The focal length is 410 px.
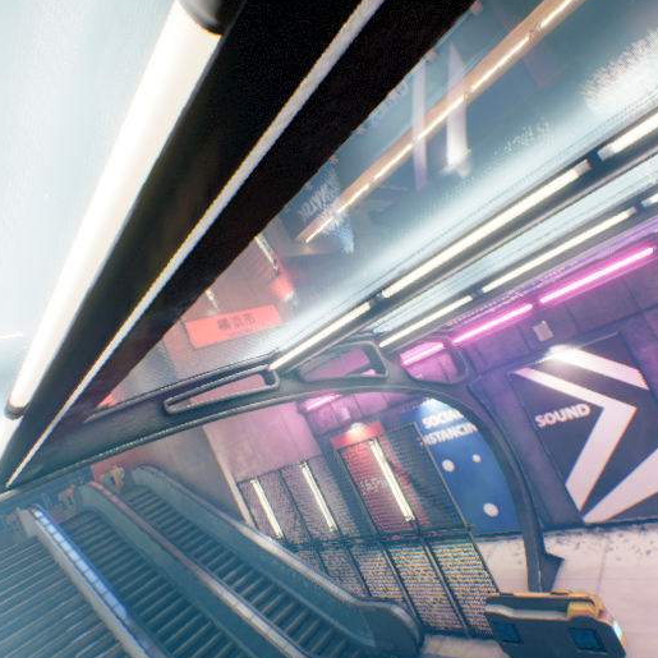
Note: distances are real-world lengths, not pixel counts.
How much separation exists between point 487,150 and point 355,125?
34234 mm

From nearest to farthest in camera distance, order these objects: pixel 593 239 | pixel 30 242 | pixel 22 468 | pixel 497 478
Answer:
pixel 22 468 → pixel 593 239 → pixel 497 478 → pixel 30 242

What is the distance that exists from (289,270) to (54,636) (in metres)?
17.5

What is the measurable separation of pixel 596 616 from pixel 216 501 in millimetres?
11158

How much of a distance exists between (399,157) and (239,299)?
9004 mm

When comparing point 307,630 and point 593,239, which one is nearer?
point 593,239

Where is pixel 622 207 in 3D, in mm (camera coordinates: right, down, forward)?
(3981, -1615, 5811)

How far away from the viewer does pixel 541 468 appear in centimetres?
1095

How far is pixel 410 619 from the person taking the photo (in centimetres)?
891

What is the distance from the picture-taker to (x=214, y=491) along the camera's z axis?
44.9 ft

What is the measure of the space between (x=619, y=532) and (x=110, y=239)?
504 inches

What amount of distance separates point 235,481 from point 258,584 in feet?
10.4

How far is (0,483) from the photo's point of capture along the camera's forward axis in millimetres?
3612

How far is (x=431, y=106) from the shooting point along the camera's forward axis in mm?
15802

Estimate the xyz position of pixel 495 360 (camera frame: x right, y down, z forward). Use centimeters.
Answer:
(449, 92, 1120)

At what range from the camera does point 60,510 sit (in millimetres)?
25208

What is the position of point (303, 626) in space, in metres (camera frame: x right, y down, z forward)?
(-0.69, 7.94, 10.25)

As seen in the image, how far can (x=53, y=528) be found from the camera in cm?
1199

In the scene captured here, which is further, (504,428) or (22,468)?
(504,428)

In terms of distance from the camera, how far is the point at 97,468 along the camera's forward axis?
20638 mm

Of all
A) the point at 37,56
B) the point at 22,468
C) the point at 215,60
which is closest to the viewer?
the point at 215,60

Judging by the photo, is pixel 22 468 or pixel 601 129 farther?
pixel 601 129

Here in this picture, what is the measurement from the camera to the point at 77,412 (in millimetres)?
2136
